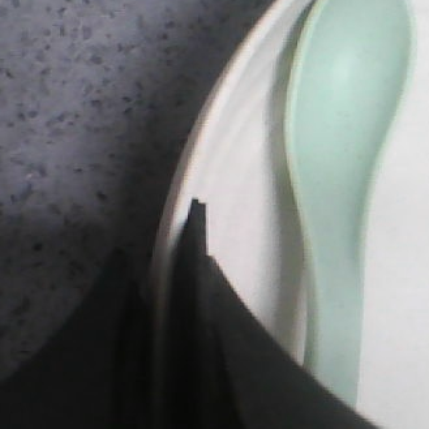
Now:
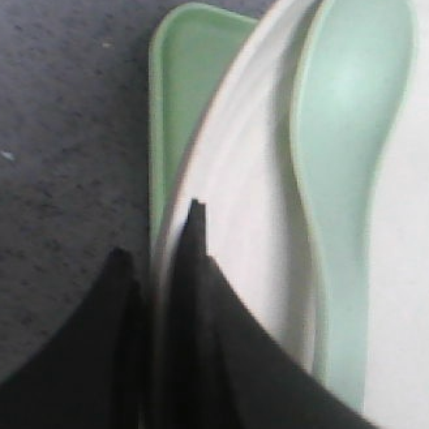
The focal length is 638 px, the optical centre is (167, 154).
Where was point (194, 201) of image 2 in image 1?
moved
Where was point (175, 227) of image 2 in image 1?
moved
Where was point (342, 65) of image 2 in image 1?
moved
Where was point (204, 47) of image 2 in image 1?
out of view
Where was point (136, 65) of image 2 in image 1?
out of view
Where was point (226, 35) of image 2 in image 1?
out of view
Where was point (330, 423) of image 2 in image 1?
on the gripper
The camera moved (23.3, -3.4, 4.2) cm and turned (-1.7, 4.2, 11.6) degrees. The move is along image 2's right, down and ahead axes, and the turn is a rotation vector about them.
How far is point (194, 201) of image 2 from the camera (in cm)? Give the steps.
Same point in image 1: it moved, so can't triangulate
Depth ≈ 12.5 cm
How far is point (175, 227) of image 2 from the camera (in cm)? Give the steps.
Same point in image 1: it moved, so can't triangulate
Depth ≈ 12.2 cm
